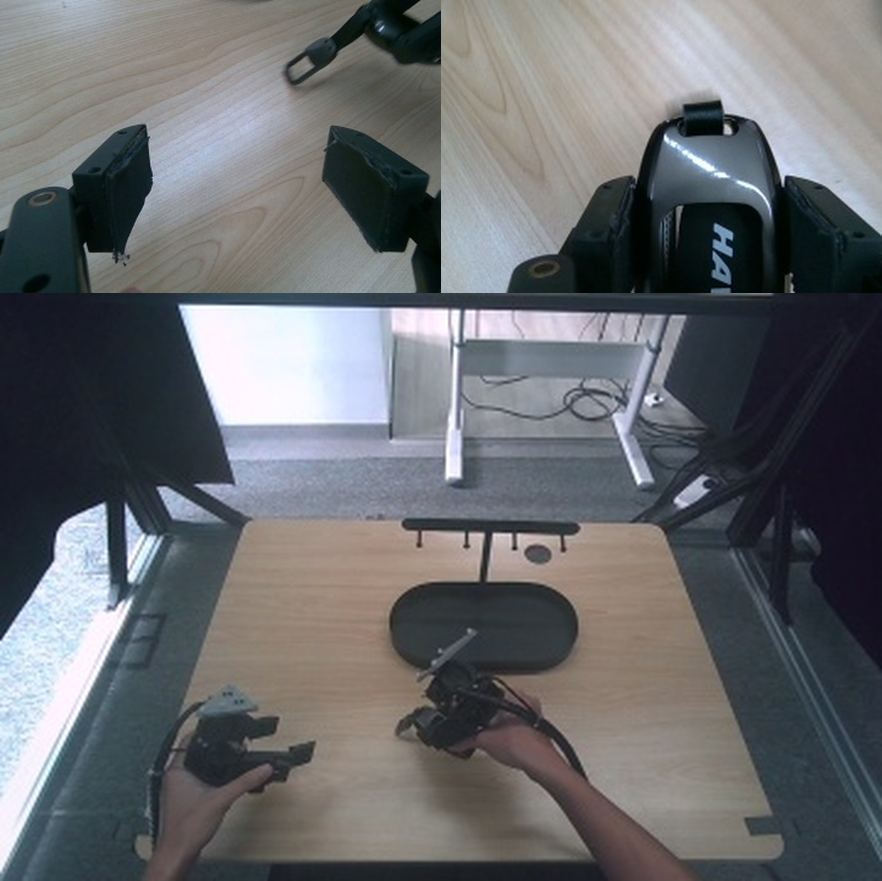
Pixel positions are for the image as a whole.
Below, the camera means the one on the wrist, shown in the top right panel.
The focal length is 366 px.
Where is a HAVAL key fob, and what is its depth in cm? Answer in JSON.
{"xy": [710, 235], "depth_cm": 8.2}
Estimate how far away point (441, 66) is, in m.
0.185
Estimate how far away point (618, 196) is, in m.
0.086
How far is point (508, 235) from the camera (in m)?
0.166
